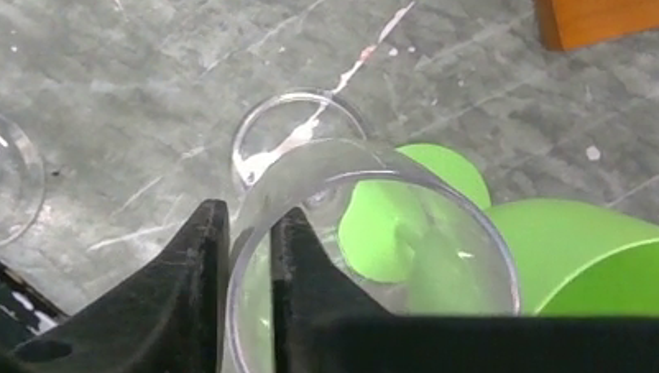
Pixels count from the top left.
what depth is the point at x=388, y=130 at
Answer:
Its depth is about 13.4 inches.
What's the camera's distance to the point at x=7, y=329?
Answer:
12.9 inches, roughly.
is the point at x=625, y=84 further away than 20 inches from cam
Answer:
no
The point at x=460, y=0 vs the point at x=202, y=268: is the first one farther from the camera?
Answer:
yes
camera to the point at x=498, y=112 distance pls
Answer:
Its depth is about 13.6 inches.
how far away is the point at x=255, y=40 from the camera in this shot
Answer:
Depth: 12.7 inches.
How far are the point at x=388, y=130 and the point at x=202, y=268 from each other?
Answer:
~9.5 inches
